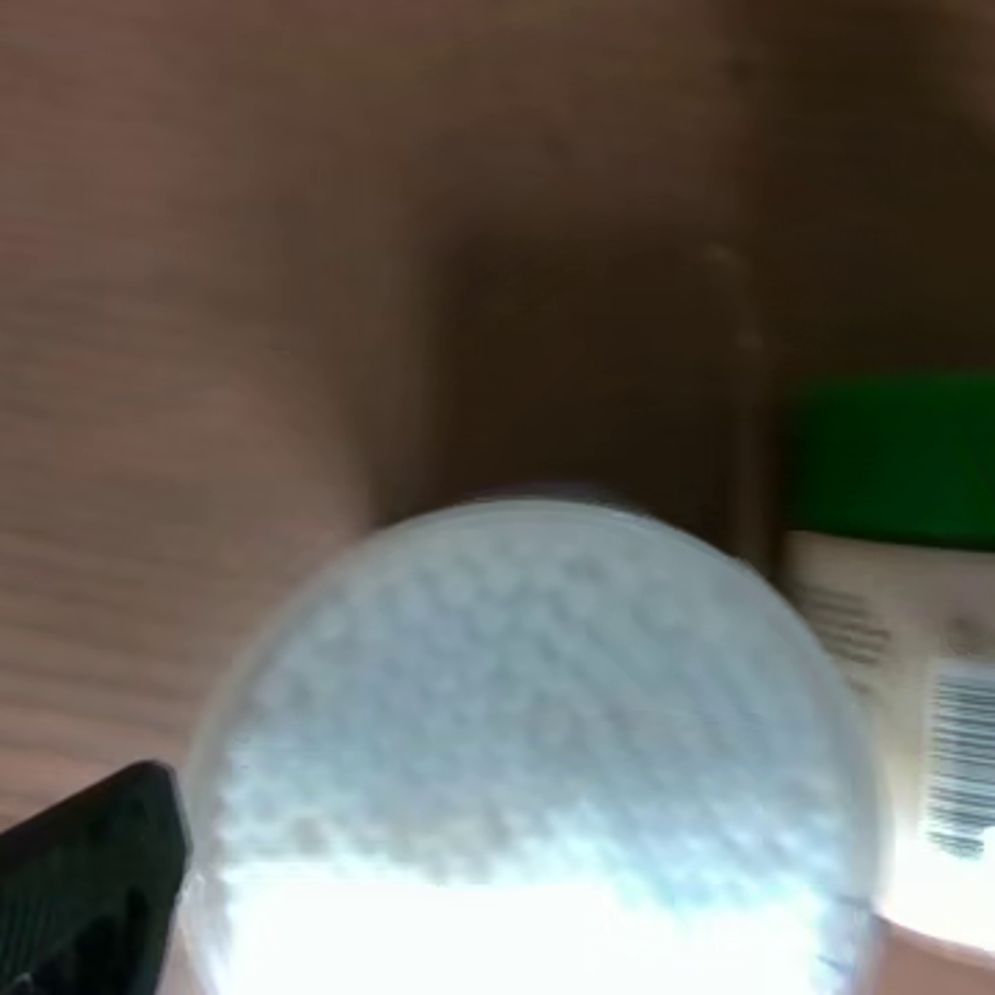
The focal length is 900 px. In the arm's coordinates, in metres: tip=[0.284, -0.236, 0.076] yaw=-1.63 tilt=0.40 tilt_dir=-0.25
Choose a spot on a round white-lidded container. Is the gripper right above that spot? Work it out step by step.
Round white-lidded container: pixel (534, 783)
Spot straight below the gripper: (584, 817)
Gap right in the image ≈ -0.005 m
Gap up in the image ≈ 0.004 m
Image right, in the arm's axes = (cos(yaw), sin(yaw)) = (cos(-1.63), sin(-1.63)) = (-0.059, -0.998)
Image up, in the arm's axes = (-sin(yaw), cos(yaw)) = (0.998, -0.059)
Move = gap right × image right + gap up × image up = -0.005 × (-0.059, -0.998) + 0.004 × (0.998, -0.059) = (0.004, 0.005) m
Target = tip + move = (0.284, -0.236) + (0.004, 0.005) = (0.288, -0.231) m
Distance to move = √(0.004² + 0.005²) = 0.006 m
Lined up (within 0.02 m)? 0.006 < 0.02, so yes
